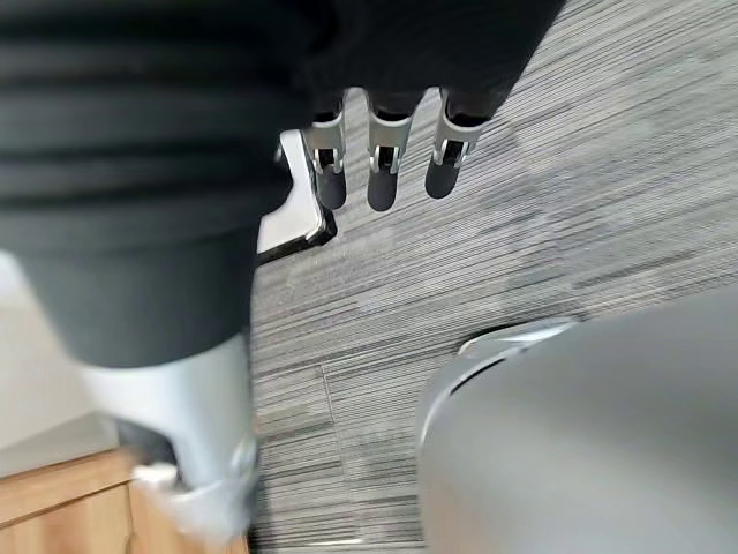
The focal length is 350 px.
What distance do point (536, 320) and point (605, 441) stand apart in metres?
0.440

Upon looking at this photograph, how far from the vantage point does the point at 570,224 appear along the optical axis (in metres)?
0.520

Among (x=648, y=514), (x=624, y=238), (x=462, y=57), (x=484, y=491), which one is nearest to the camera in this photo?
(x=462, y=57)

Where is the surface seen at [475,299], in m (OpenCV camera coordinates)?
(0.182, 0.014, 0.547)

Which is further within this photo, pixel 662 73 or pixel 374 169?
pixel 662 73

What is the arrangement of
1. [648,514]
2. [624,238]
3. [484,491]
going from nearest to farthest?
[648,514]
[484,491]
[624,238]

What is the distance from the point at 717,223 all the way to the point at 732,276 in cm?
7.3

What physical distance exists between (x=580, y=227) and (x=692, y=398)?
487mm

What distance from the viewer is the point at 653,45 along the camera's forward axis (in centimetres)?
52.4

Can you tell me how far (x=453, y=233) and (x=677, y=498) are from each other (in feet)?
1.700

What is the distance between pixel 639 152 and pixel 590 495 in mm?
587

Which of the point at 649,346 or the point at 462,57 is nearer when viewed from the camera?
the point at 462,57

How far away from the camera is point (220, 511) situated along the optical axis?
0.076 metres

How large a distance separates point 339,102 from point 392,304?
1.678ft

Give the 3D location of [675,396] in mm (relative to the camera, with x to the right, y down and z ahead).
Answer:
(97, 32, 106)

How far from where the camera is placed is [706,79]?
1.614 feet

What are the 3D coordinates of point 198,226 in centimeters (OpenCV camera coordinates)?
(-2.3, -0.9, 5.0)

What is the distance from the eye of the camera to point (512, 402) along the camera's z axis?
0.470ft

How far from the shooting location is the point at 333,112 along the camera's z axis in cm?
10.6

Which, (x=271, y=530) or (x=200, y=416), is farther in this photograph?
(x=271, y=530)

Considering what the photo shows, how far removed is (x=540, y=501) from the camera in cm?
11.3

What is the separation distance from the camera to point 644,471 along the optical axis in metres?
0.098

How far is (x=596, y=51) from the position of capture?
1.804 ft
